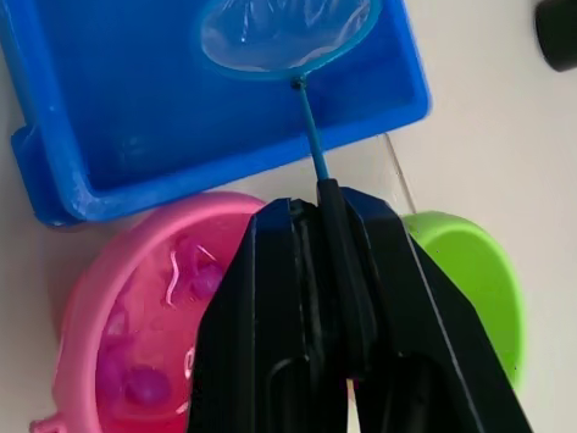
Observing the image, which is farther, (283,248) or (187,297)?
(187,297)

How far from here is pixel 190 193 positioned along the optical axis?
0.620 feet

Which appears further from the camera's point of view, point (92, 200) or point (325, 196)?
point (92, 200)

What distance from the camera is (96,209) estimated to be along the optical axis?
0.17 m

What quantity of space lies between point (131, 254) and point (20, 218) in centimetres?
6.9

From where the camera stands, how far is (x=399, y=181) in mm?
342

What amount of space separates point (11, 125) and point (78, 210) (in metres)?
0.07

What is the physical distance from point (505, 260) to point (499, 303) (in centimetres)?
2.6

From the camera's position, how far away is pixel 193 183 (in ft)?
0.62

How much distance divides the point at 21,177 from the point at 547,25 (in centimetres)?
49.7

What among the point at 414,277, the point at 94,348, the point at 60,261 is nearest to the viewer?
the point at 414,277

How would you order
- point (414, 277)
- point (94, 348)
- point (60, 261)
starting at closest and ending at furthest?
point (414, 277), point (94, 348), point (60, 261)

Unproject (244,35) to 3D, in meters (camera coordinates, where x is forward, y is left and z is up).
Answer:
(0.192, 0.018, 0.074)

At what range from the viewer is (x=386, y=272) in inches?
2.57

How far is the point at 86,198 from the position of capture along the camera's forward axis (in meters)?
0.17

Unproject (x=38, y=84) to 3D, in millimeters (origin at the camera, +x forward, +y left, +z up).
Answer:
(158, 85, 45)

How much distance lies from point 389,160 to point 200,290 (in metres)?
0.17

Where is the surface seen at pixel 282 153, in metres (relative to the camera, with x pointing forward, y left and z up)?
(0.211, 0.003, 0.028)

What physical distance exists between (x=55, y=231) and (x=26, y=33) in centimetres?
8.8

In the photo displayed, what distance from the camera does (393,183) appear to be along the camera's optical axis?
0.34 meters

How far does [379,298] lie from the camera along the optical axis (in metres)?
0.06

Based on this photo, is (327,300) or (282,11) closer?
(327,300)

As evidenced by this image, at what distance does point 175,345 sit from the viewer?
0.23 meters
